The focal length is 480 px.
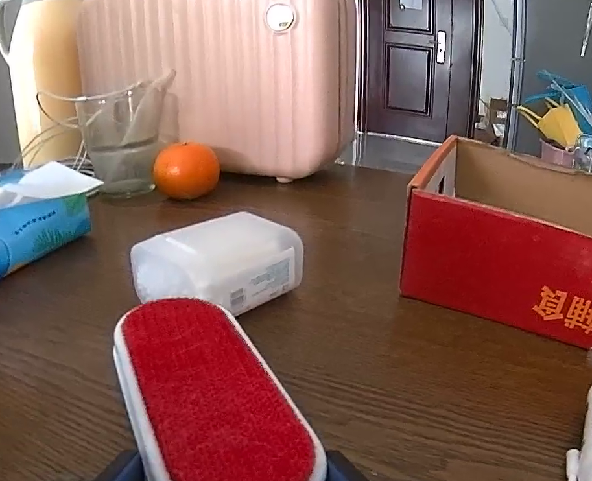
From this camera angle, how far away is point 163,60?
47.7 centimetres

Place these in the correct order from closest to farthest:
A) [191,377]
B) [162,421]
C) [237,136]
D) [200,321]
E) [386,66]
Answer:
[162,421], [191,377], [200,321], [237,136], [386,66]

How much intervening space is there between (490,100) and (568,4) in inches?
63.64

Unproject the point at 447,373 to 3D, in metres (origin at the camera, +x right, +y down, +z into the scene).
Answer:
(0.079, 0.064, 0.231)

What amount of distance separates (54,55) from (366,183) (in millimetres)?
418

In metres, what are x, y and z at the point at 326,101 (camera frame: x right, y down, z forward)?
(0.032, -0.137, 0.459)

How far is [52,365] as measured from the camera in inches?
8.80

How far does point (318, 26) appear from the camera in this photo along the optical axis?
0.428m

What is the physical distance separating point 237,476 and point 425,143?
15.578 ft

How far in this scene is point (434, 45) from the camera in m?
4.223

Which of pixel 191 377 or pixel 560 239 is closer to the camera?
pixel 191 377

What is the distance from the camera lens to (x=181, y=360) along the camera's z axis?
0.503 ft

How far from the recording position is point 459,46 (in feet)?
13.584

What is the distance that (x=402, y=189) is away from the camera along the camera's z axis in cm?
50.7

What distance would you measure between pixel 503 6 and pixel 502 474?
470.3 cm

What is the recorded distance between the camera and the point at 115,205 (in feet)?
1.494

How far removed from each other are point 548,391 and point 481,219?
99 mm

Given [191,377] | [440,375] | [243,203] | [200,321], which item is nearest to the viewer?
[191,377]

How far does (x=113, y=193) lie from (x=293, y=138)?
0.624ft

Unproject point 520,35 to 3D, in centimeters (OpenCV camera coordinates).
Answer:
(134.3, -128.2, 247.9)

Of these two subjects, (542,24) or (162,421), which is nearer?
(162,421)

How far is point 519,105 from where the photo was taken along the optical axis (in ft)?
8.377

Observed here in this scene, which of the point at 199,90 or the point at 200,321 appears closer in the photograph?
the point at 200,321
